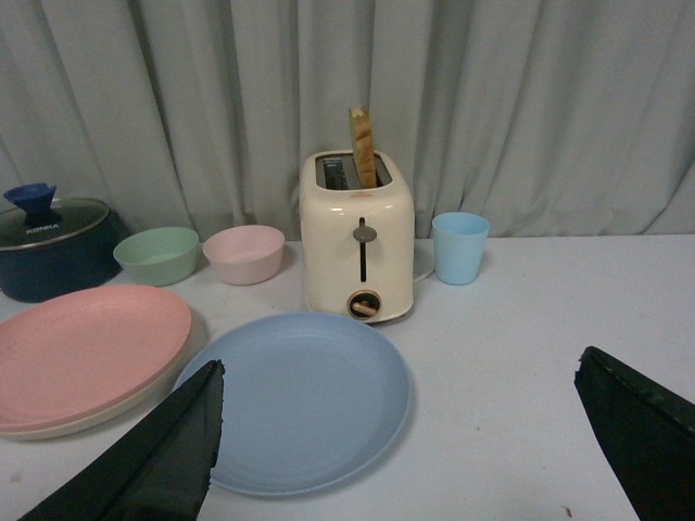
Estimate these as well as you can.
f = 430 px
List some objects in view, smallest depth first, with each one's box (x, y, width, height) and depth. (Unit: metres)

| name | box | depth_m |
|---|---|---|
| blue plate | [176, 313, 236, 183] | 0.425 |
| cream toaster | [300, 150, 115, 172] | 0.462 |
| pink plate | [0, 285, 192, 154] | 0.481 |
| bread slice | [349, 105, 28, 84] | 0.502 |
| light blue cup | [432, 212, 58, 73] | 0.564 |
| dark blue pot | [0, 199, 127, 104] | 0.576 |
| gray curtain | [0, 0, 695, 239] | 0.599 |
| pink bowl | [203, 225, 82, 60] | 0.684 |
| green bowl | [113, 227, 87, 60] | 0.687 |

